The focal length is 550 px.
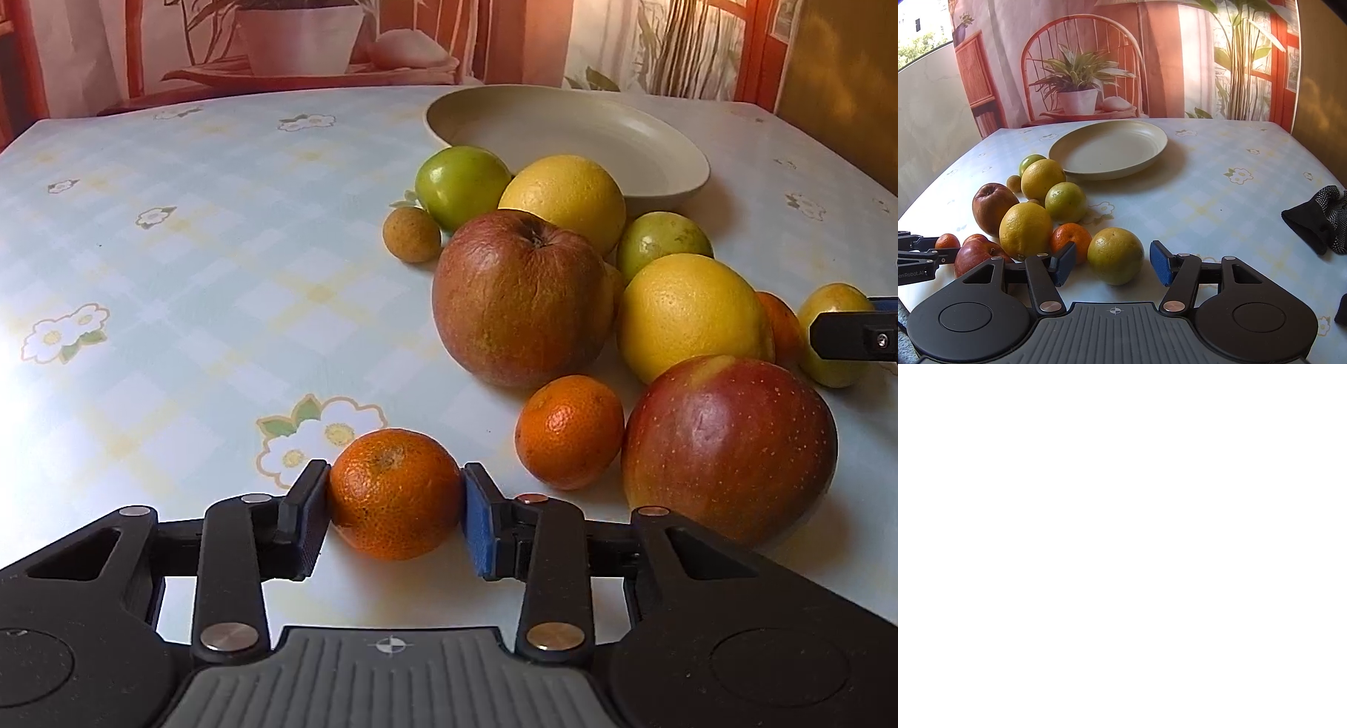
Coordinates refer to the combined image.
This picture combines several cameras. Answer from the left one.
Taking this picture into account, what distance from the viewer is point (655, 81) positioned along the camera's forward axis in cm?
65.4

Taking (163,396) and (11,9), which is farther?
(11,9)

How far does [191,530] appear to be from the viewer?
9.4 cm

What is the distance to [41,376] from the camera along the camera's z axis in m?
0.188

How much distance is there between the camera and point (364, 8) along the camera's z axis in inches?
20.07

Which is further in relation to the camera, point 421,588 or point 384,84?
point 384,84

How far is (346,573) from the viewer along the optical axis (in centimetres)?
15.0

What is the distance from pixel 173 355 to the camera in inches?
8.06

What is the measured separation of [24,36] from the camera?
0.405 metres

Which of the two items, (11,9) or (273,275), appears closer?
(273,275)

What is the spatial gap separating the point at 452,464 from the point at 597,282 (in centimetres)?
8.3

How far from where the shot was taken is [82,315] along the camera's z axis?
0.217m

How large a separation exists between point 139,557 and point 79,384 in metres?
0.152

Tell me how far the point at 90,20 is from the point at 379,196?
1.536ft

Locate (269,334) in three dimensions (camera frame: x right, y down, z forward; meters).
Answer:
(-0.073, -0.011, 0.218)

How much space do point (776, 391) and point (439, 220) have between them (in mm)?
177

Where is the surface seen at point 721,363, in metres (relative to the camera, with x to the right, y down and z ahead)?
(0.078, 0.000, 0.145)

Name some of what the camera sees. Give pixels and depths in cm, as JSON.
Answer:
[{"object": "tangerine", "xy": [394, 494], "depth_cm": 12.9}, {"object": "worktop", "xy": [123, 287], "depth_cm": 23.2}]
